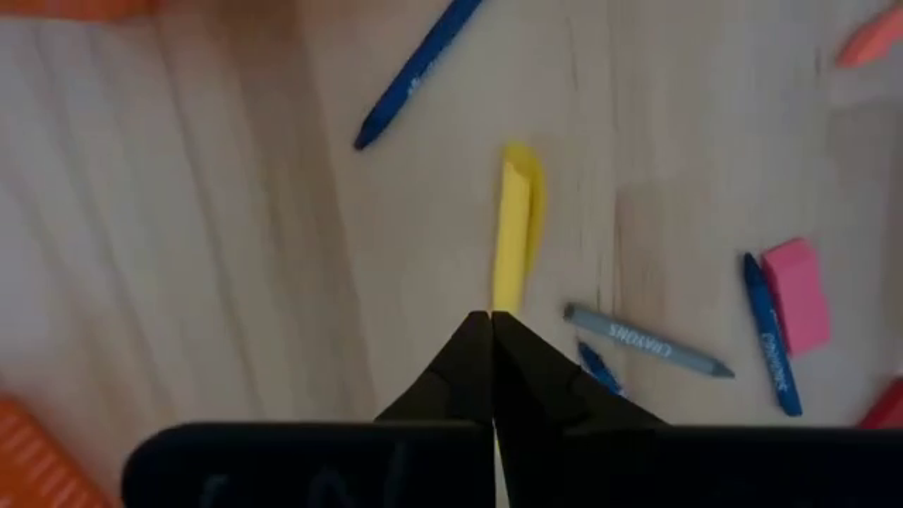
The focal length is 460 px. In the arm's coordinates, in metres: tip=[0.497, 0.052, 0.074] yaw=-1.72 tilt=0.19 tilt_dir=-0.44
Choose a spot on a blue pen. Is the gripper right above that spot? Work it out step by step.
Blue pen: pixel (416, 78)
Where the gripper would land: (469, 272)
Offset right in the picture: about -0.020 m
Offset up in the picture: about 0.073 m
Picture right, in the arm's axes = (cos(yaw), sin(yaw)) = (cos(-1.72), sin(-1.72)) = (-0.149, -0.989)
Picture up, in the arm's axes = (-sin(yaw), cos(yaw)) = (0.989, -0.149)
Move = offset right * picture right + offset up * picture up = -0.020 * (-0.149, -0.989) + 0.073 * (0.989, -0.149) = (0.075, 0.009) m
New position = tip + move = (0.497, 0.052) + (0.075, 0.009) = (0.572, 0.061) m
Length of the move = sqrt(0.075^2 + 0.009^2) = 0.076 m
Lined up (within 0.02 m)? 0.076 >= 0.02, so no
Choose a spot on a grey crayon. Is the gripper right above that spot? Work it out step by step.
Grey crayon: pixel (649, 340)
Where the gripper would land: (469, 272)
Offset right in the picture: about 0.079 m
Offset up in the picture: about -0.032 m
Picture right, in the arm's axes = (cos(yaw), sin(yaw)) = (cos(-1.72), sin(-1.72)) = (-0.149, -0.989)
Picture up, in the arm's axes = (-sin(yaw), cos(yaw)) = (0.989, -0.149)
Move = offset right * picture right + offset up * picture up = 0.079 * (-0.149, -0.989) + (-0.032) * (0.989, -0.149) = (-0.043, -0.073) m
New position = tip + move = (0.497, 0.052) + (-0.043, -0.073) = (0.454, -0.021) m
Length of the move = sqrt((-0.043)^2 + (-0.073)^2) = 0.085 m
Lined up (within 0.02 m)? 0.085 >= 0.02, so no
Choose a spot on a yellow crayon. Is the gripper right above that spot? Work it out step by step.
Yellow crayon: pixel (515, 225)
Where the gripper would land: (469, 272)
Offset right in the picture: about 0.017 m
Offset up in the picture: about 0.020 m
Picture right, in the arm's axes = (cos(yaw), sin(yaw)) = (cos(-1.72), sin(-1.72)) = (-0.149, -0.989)
Picture up, in the arm's axes = (-sin(yaw), cos(yaw)) = (0.989, -0.149)
Move = offset right * picture right + offset up * picture up = 0.017 * (-0.149, -0.989) + 0.020 * (0.989, -0.149) = (0.017, -0.020) m
New position = tip + move = (0.497, 0.052) + (0.017, -0.020) = (0.514, 0.032) m
Length of the move = sqrt(0.017^2 + (-0.020)^2) = 0.026 m
Lined up (within 0.02 m)? 0.026 >= 0.02, so no
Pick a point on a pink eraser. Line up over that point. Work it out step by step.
Pink eraser: pixel (797, 294)
Where the gripper would land: (469, 272)
Offset right in the picture: about 0.146 m
Offset up in the picture: about -0.012 m
Picture right, in the arm's axes = (cos(yaw), sin(yaw)) = (cos(-1.72), sin(-1.72)) = (-0.149, -0.989)
Picture up, in the arm's axes = (-sin(yaw), cos(yaw)) = (0.989, -0.149)
Move = offset right * picture right + offset up * picture up = 0.146 * (-0.149, -0.989) + (-0.012) * (0.989, -0.149) = (-0.034, -0.143) m
New position = tip + move = (0.497, 0.052) + (-0.034, -0.143) = (0.463, -0.091) m
Length of the move = sqrt((-0.034)^2 + (-0.143)^2) = 0.147 m
Lined up before the move (within 0.02 m)? 0.147 >= 0.02, so no
